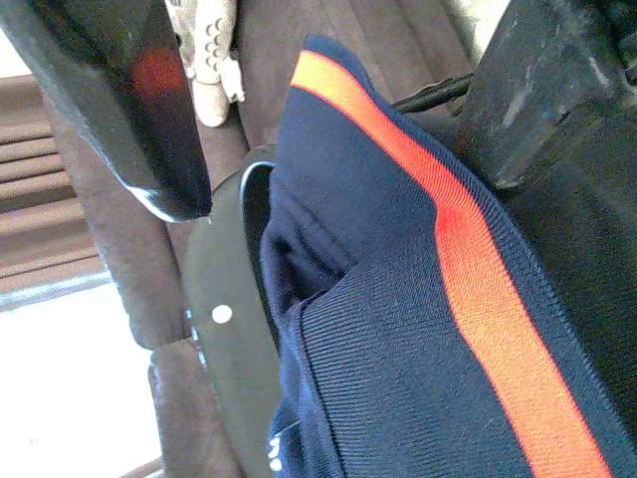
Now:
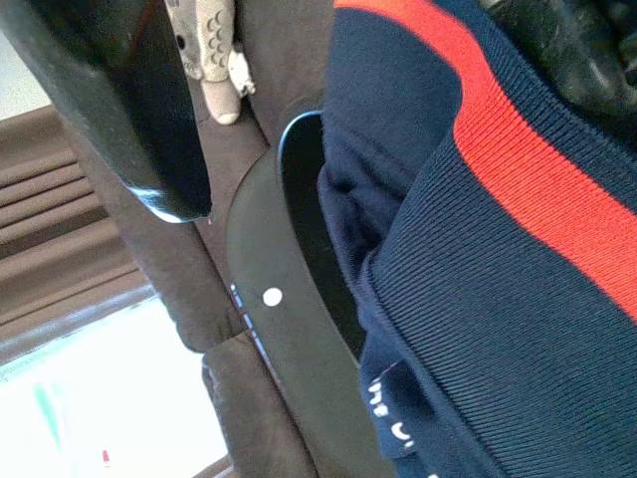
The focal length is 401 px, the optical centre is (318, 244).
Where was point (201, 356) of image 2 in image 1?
[150, 353]
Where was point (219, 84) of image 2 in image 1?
[210, 86]
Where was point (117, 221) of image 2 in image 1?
[85, 203]
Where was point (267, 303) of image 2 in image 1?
[215, 319]
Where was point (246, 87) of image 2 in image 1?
[236, 94]
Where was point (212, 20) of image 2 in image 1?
[212, 25]
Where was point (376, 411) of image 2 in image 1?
[272, 465]
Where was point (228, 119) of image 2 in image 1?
[213, 121]
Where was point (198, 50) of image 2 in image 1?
[193, 50]
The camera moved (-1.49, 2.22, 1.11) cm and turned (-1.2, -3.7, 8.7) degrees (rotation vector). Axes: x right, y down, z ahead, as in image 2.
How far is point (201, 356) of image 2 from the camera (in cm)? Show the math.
In image 1: (150, 353)
Lens distortion: small
Corrected for the turn = (150, 353) rotated by (1.2, 3.7, -8.7) degrees = (198, 363)
Shift in y = 363 − 356 = 7 px, too small to triangulate
Depth ≈ 92.8 cm
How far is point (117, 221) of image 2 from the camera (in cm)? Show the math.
In image 1: (85, 203)
Lens distortion: small
Corrected for the turn = (85, 203) rotated by (1.2, 3.7, -8.7) degrees = (114, 229)
Shift in y = 229 − 221 = 8 px, too small to triangulate
Depth ≈ 94.4 cm
